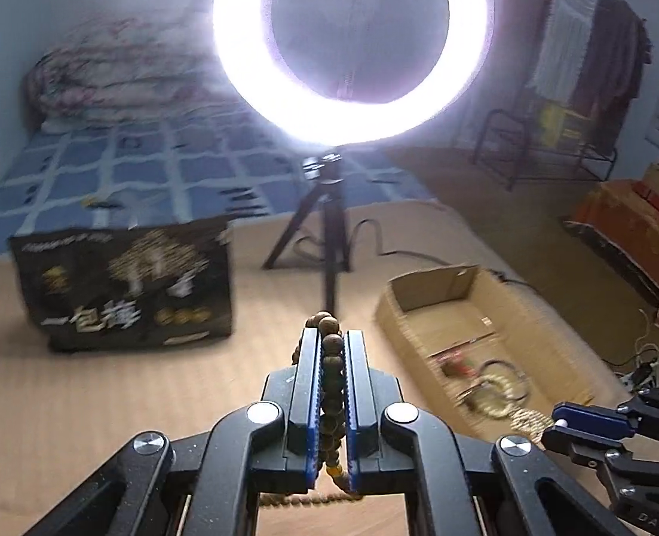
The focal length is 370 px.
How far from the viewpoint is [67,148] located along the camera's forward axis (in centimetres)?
73.1

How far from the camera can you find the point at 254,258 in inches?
20.63

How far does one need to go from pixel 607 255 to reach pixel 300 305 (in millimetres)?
1637

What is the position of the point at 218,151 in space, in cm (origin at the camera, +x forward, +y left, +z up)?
(81.8, 26.5, 27.4)

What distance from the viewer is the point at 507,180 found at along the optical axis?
1.871 m

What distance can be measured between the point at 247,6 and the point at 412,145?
1933 mm

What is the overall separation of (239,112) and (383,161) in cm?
48.6

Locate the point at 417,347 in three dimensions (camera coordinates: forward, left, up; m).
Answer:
(0.360, -0.089, -0.081)

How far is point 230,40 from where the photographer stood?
0.261 metres

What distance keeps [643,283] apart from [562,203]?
0.742 metres

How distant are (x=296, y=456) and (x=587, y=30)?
2.469 metres

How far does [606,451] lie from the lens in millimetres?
144

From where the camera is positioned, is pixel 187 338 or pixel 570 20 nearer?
pixel 187 338

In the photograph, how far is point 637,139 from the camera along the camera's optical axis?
7.175 ft

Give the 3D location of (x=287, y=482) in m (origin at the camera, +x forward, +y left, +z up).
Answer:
(0.070, 0.009, -0.047)

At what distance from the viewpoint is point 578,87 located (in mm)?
1695

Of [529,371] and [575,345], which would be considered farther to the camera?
[575,345]

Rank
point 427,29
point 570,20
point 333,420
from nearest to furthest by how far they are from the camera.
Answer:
point 333,420
point 427,29
point 570,20

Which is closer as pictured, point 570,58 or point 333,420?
point 333,420

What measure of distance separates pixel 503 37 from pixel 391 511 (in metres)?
2.395

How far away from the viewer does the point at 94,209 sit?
556mm

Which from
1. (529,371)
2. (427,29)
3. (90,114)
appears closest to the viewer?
(427,29)

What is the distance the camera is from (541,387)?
15.55 inches
